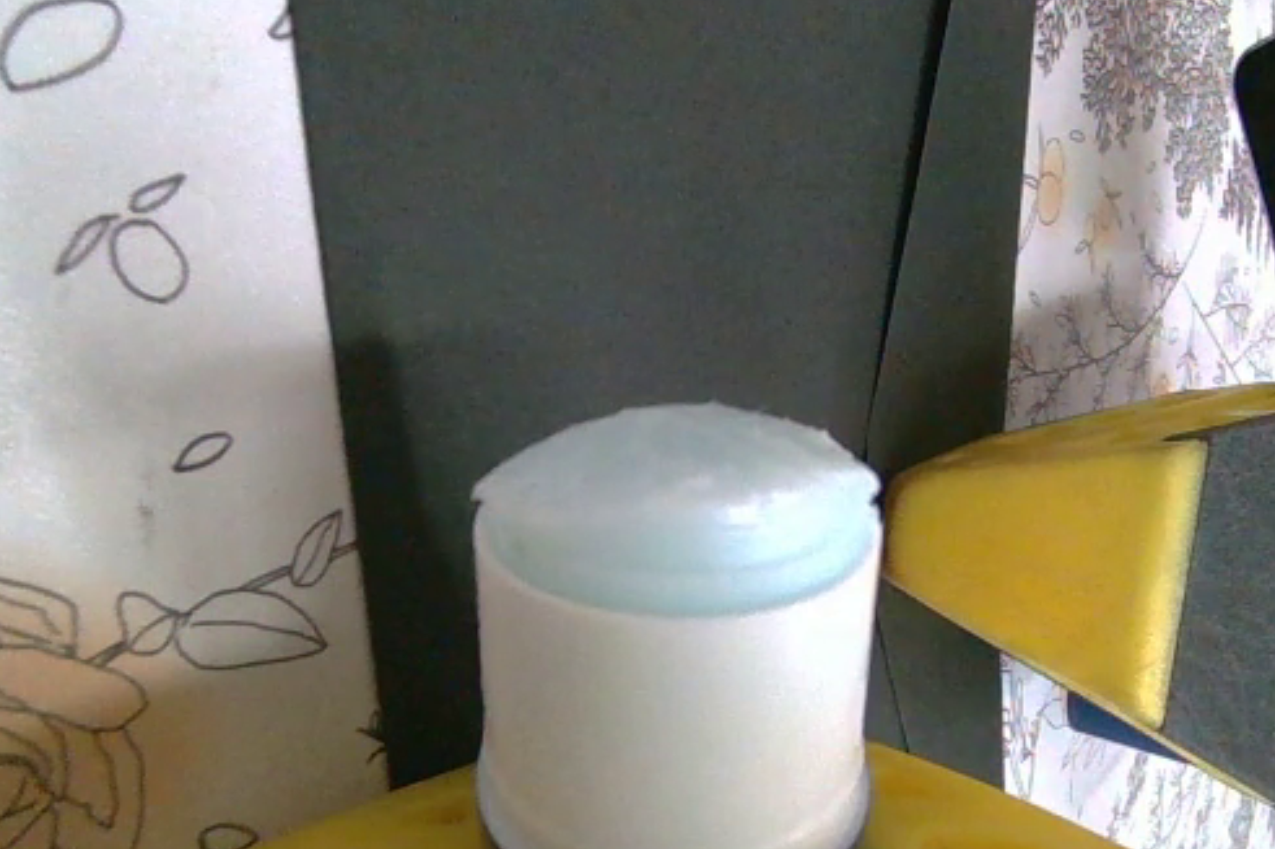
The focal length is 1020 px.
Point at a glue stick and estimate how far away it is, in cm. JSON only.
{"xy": [679, 554], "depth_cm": 5.2}
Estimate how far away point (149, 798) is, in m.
0.071
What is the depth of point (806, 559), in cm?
5.5
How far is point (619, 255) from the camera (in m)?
0.099
